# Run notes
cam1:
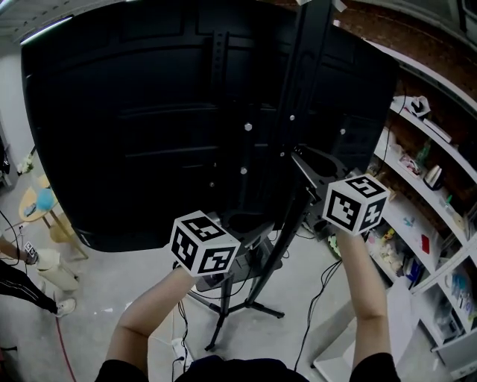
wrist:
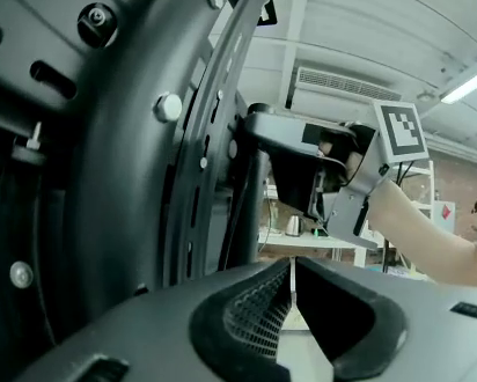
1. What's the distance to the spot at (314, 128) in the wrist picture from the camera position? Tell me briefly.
The spot at (314, 128) in the wrist picture sits about 0.141m away.
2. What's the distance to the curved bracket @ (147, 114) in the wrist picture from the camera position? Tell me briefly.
The depth is 0.083m.
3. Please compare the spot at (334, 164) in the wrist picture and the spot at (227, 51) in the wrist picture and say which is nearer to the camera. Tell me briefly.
The spot at (334, 164) in the wrist picture is nearer the lens.
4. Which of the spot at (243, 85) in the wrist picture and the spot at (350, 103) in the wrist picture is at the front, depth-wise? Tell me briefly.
That would be the spot at (350, 103) in the wrist picture.
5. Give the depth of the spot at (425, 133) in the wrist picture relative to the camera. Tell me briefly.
Approximately 1.532m.
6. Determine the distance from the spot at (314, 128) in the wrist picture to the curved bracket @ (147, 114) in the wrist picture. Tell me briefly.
Straight line: 0.128m.
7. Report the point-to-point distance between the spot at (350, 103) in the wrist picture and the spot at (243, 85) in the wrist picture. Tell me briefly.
roughly 1.420m
